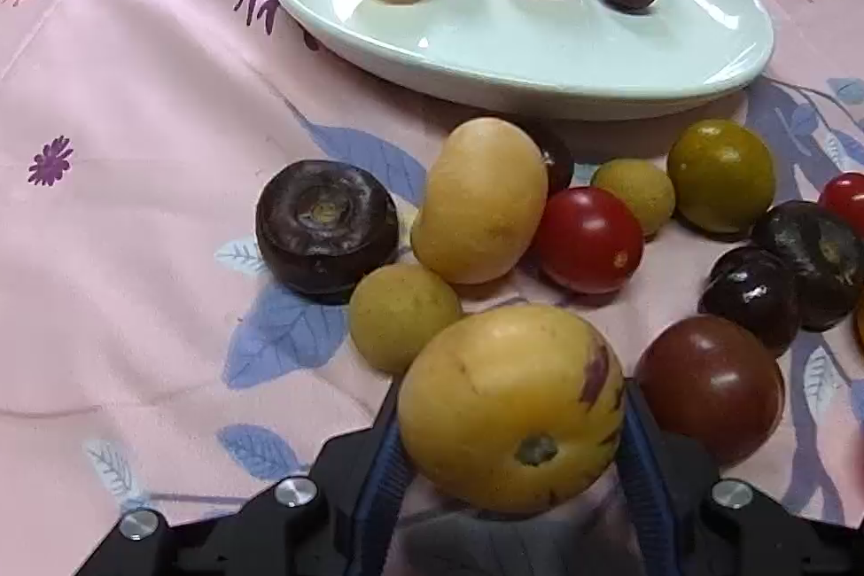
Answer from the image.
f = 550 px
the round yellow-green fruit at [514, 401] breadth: 4.2 cm
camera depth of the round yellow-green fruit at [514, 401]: 9.0 cm
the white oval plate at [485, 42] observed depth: 23.2 cm
